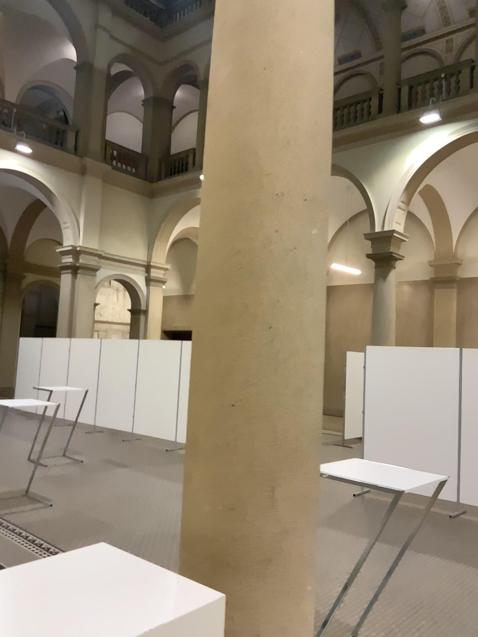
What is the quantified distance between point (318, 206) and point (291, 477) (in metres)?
1.02

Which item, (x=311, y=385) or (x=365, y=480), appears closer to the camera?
(x=311, y=385)

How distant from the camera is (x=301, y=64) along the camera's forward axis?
2018mm

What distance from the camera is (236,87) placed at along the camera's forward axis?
2.03 m

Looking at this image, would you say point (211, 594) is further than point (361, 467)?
No

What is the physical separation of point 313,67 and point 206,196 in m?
0.64

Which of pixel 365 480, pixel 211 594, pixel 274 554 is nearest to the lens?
pixel 211 594

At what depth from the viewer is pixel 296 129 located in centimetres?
199

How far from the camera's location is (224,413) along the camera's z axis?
1.90 meters

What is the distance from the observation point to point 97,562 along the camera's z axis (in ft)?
5.56

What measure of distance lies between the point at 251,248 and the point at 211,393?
543 mm

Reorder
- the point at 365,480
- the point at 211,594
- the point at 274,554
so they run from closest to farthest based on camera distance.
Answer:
the point at 211,594, the point at 274,554, the point at 365,480

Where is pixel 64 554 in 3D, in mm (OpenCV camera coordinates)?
(-561, 788, 1726)

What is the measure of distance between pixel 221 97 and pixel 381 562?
3919 millimetres

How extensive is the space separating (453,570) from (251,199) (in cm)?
395

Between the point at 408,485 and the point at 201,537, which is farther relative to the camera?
the point at 408,485

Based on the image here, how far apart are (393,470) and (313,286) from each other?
4.73 feet

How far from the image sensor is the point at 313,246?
2.03m

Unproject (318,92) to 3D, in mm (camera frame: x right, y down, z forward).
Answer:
(313, -854, 2072)

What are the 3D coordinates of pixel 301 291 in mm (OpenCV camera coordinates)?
(233, -75, 1967)

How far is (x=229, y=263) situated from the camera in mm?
1950

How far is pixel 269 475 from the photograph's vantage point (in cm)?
186

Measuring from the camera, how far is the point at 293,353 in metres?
1.93
